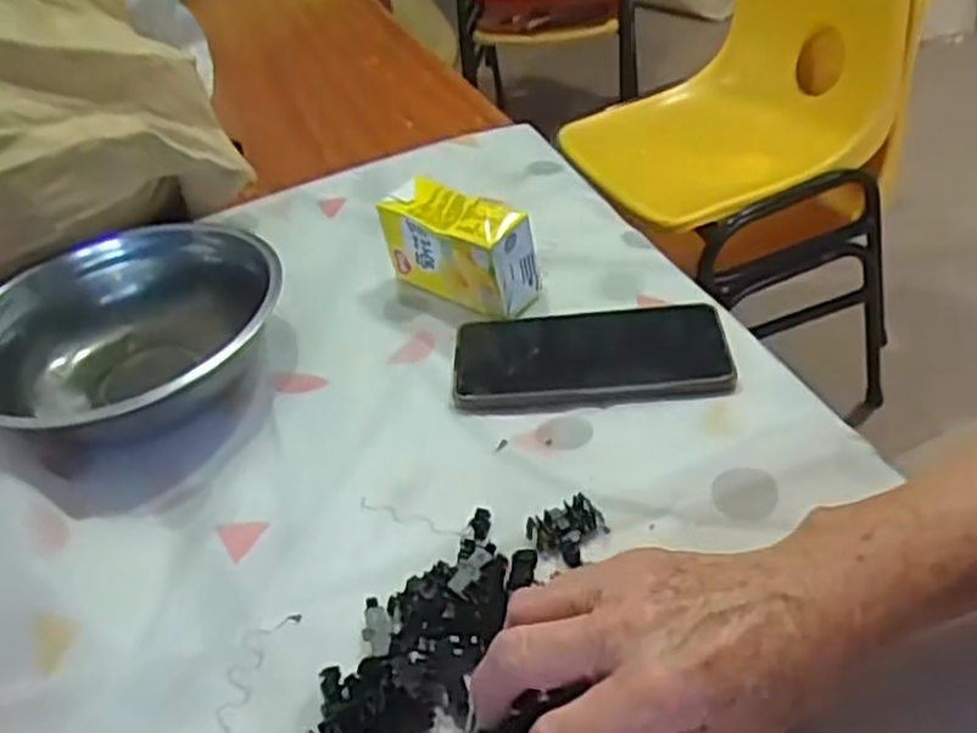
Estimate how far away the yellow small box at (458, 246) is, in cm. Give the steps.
Edges: (378, 219), (539, 274)
True span parallel to the image plane ≈ 11.7 cm
Apparent span = √((539 - 378)² + (274 - 219)²) = 170 px
Focal length ≈ 850 px
Distance = focal length · true span / apparent span = 850 · 11.7 / 170 = 58.5 cm
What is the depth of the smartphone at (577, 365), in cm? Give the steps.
Edges: (454, 370), (729, 346)
True span parallel to the image plane ≈ 17.1 cm
Apparent span = √((729 - 454)² + (370 - 346)²) = 276 px
Distance = focal length · true span / apparent span = 850 · 17.1 / 276 = 52.7 cm
